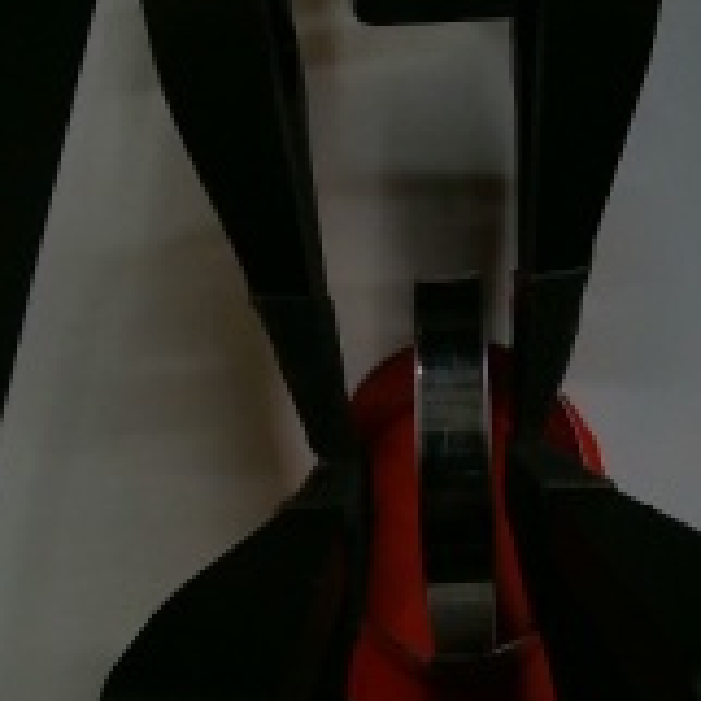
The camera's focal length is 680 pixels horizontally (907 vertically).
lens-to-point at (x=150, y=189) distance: 8.6 inches
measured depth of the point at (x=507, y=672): 5.7 inches
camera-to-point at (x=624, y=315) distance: 7.0 inches
